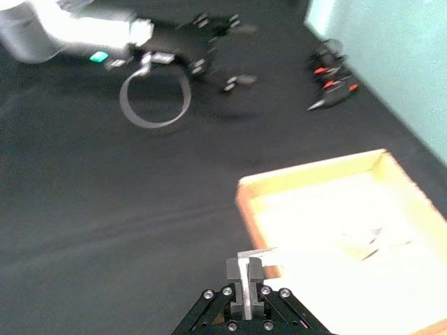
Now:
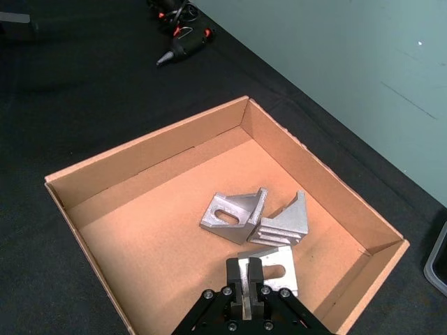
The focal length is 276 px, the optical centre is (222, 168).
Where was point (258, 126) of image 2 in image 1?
[388, 175]
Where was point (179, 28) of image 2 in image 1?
[331, 82]
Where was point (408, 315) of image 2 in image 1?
out of view
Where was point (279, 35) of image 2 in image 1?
[417, 87]
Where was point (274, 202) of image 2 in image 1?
[390, 238]
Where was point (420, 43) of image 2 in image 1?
out of view
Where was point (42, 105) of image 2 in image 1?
[230, 128]
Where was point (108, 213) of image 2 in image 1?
[268, 212]
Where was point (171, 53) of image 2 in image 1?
[322, 102]
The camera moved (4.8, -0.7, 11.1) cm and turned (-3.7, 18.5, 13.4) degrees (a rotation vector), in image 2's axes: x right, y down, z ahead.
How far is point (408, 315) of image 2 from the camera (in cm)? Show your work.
In image 1: out of view, so can't triangulate
Depth by eye ≈ 22.4 cm
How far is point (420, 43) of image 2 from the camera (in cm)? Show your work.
In image 1: out of view, so can't triangulate
Depth by eye ≈ 47.3 cm
